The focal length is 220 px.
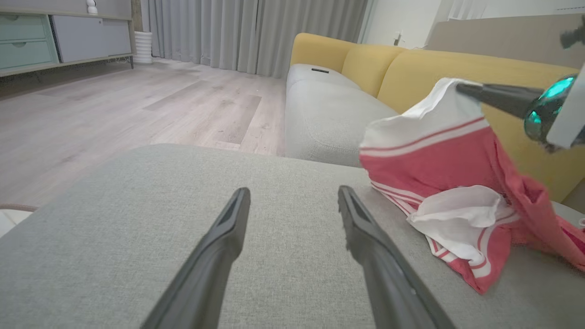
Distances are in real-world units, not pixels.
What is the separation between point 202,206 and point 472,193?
340 mm

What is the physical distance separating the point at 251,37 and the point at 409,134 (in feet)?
11.753

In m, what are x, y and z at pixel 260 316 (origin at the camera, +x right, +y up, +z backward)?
(-0.027, -0.118, -0.182)

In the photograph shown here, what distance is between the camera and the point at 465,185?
29.0 cm

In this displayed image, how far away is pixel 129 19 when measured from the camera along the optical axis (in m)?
2.175

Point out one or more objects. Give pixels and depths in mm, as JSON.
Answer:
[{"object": "yellow sofa", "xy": [457, 68], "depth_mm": 902}]

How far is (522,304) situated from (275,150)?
1157 mm

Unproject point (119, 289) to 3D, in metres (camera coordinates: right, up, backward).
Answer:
(-0.146, -0.097, -0.181)

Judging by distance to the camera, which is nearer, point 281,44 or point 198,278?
point 198,278

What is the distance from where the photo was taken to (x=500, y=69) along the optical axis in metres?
0.728

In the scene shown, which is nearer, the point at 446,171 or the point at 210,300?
the point at 210,300

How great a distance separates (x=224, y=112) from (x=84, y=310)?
168.3 cm

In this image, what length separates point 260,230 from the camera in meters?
0.257

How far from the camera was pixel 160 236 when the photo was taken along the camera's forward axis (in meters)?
0.232

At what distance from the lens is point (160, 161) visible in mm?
362

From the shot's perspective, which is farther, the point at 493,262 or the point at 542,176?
the point at 542,176

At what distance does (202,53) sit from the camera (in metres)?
3.293

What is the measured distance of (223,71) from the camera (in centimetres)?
321.0
